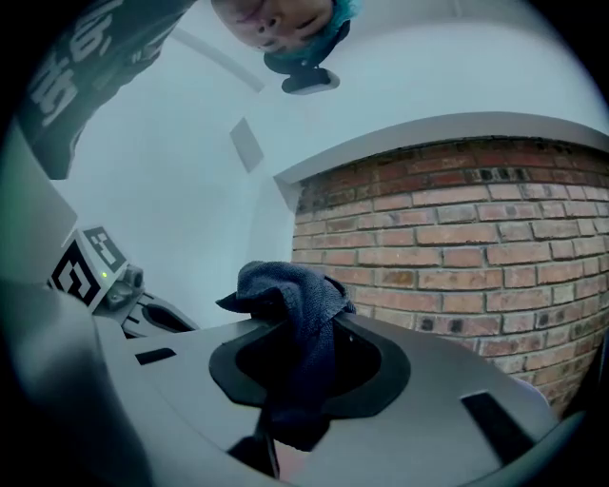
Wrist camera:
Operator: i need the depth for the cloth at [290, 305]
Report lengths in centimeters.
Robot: Depth: 9.5cm.
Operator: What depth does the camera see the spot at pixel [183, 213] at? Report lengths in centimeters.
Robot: It's 37.9cm away.
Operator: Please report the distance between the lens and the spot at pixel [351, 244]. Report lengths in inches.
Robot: 18.3in, roughly.
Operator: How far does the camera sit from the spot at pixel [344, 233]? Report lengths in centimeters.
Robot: Estimated at 49.0cm.
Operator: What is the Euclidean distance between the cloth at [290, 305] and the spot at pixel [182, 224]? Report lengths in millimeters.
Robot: Estimated: 484mm.
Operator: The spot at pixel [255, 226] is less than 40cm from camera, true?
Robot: No
